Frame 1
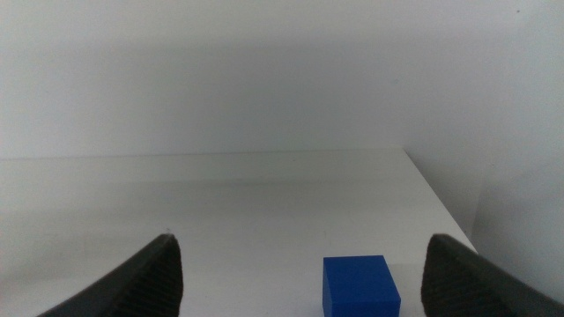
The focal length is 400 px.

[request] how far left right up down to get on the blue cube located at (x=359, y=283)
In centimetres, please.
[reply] right by 5.5 cm, then down by 12.5 cm
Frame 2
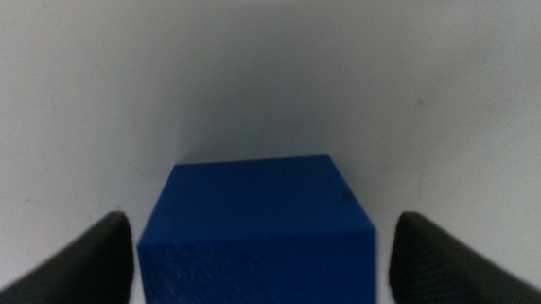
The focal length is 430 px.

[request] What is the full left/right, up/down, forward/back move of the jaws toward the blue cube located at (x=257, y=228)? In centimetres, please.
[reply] left by 0.1 cm, then up by 1.4 cm, then back by 1.1 cm
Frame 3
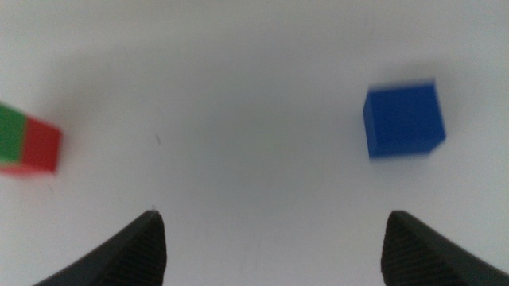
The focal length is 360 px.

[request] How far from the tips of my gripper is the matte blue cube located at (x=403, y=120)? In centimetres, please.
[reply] about 20.5 cm
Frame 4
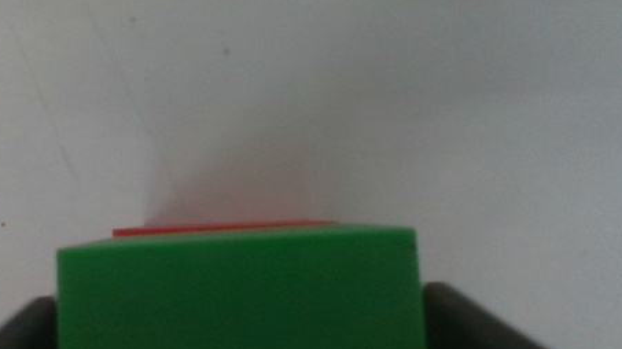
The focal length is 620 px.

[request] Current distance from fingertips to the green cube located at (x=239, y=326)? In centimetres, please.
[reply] about 3.8 cm
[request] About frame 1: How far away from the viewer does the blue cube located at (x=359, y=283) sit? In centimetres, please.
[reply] about 31.0 cm
